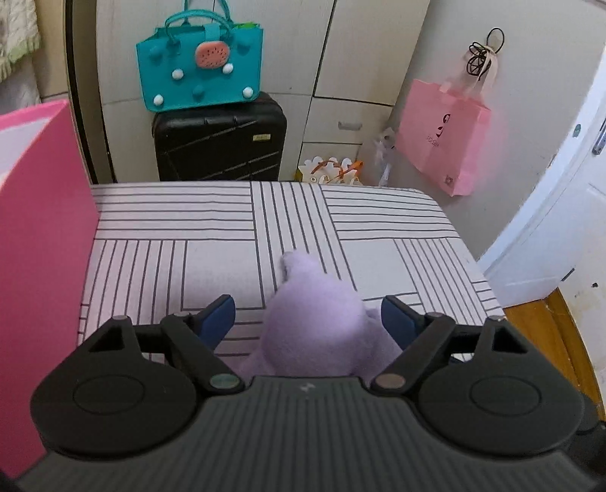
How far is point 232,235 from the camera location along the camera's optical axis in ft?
0.735

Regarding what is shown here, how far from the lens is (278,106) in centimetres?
72.0

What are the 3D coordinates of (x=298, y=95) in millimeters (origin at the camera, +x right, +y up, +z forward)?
(-26, 462, 871)

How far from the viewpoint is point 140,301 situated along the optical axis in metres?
0.166

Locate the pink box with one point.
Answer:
(41, 246)

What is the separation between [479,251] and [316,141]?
69.4 cm

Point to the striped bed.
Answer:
[378, 226]

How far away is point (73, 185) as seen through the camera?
0.476 ft

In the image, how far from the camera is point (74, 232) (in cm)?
14.7

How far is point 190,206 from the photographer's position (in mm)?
234

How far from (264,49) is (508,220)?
830 mm

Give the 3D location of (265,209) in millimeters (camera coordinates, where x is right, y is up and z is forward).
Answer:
(-37, 22, 253)

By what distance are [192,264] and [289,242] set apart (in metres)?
0.081

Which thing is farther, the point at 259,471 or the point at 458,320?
the point at 458,320

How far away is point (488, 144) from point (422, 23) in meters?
0.536

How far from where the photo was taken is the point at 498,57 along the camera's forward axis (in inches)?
20.39

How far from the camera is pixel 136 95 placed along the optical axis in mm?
671

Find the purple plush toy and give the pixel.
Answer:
(316, 321)

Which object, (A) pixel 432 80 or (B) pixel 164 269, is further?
(A) pixel 432 80

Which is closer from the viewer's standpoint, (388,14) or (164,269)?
(164,269)
